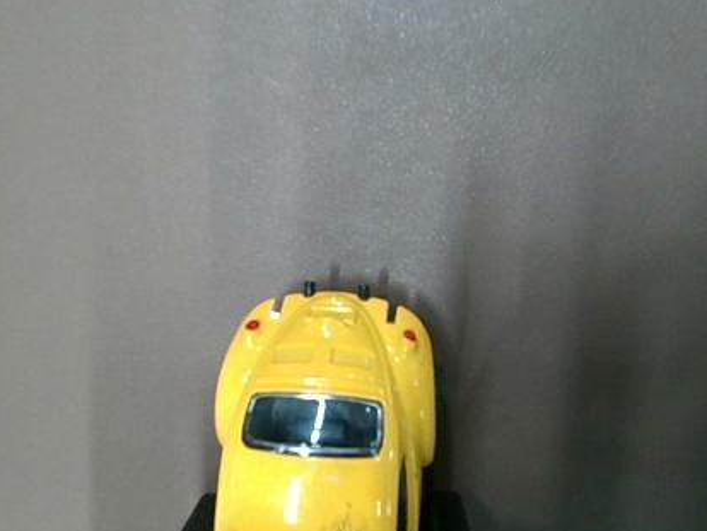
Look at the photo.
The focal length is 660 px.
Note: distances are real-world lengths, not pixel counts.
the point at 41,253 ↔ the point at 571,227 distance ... 5 inches
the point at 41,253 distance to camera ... 6 inches
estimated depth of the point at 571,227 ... 5 inches
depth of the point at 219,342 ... 6 inches
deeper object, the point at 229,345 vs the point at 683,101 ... The point at 229,345
